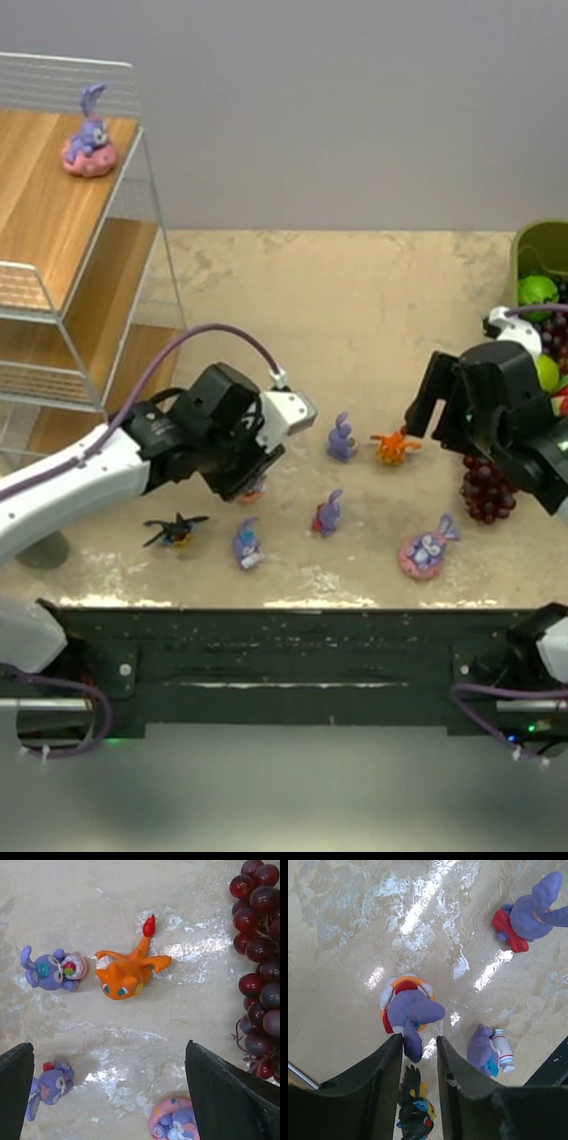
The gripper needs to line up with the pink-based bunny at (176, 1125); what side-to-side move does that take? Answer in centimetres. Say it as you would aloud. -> Right six centimetres
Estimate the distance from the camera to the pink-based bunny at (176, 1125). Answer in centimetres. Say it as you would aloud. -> Twenty-nine centimetres
